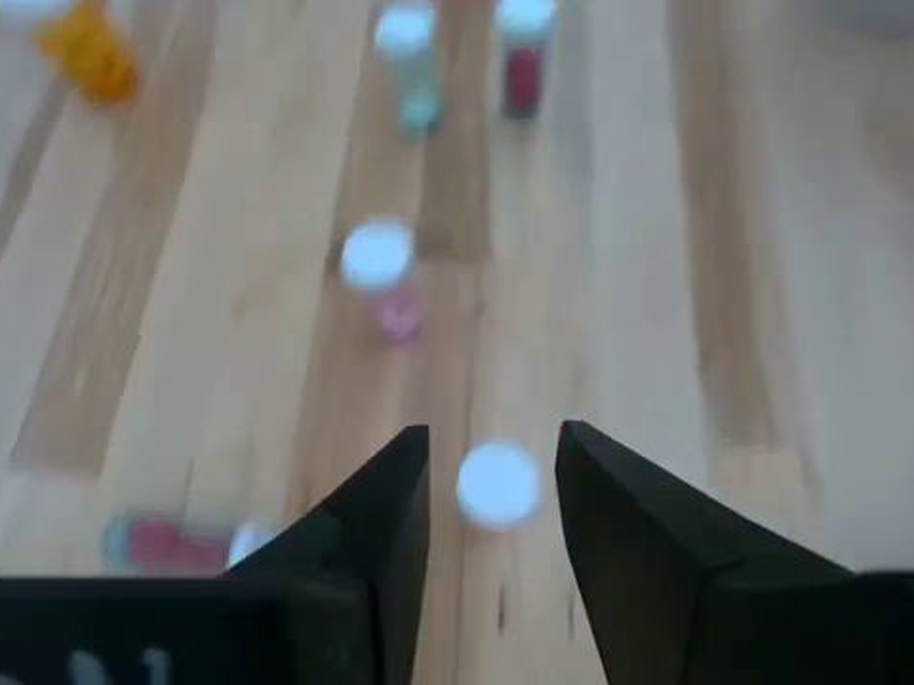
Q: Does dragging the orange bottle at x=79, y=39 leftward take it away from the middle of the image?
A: yes
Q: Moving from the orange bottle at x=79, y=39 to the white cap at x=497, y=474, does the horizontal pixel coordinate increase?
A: yes
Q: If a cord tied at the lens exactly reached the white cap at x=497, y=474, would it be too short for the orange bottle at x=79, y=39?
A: yes
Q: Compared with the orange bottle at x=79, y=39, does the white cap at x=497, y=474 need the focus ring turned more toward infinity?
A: no
